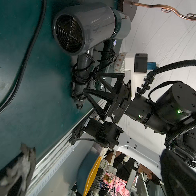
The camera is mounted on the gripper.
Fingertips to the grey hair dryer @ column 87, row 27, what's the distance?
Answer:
17.7 centimeters.
